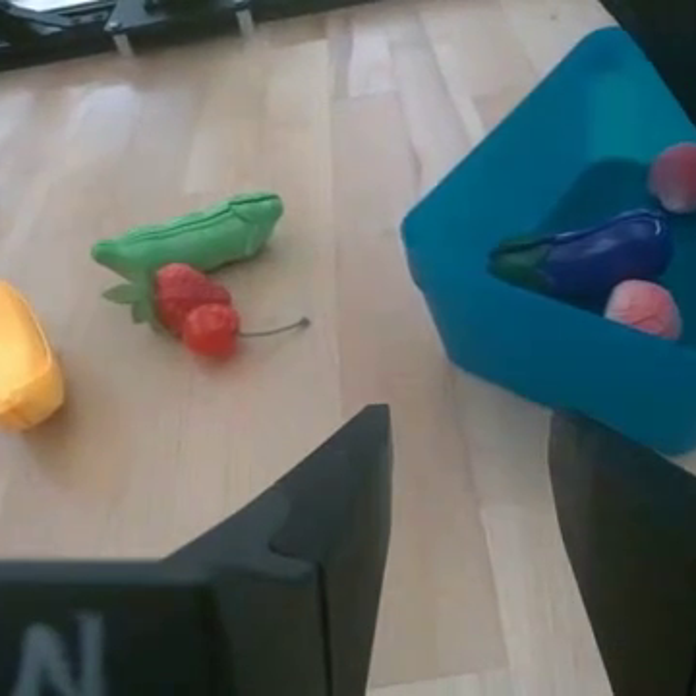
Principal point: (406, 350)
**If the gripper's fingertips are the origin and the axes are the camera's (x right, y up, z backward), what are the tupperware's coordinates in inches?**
1.7, 0.7, -4.0

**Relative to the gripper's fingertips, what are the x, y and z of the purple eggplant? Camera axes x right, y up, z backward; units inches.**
2.8, 2.3, -6.0

